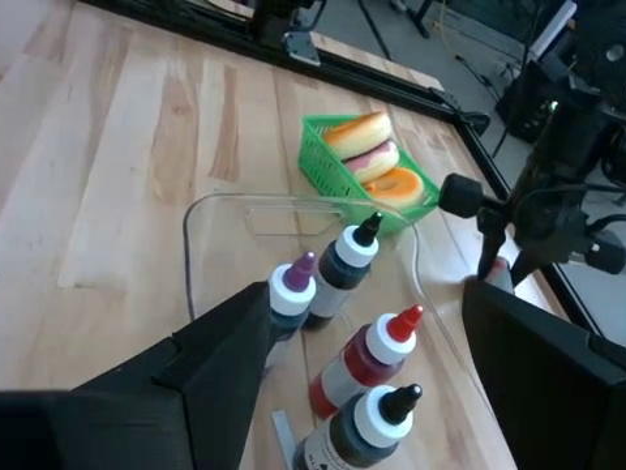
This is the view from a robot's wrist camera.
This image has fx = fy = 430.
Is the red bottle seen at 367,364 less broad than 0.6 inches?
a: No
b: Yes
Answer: a
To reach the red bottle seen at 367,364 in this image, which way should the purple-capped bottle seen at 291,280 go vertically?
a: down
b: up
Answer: a
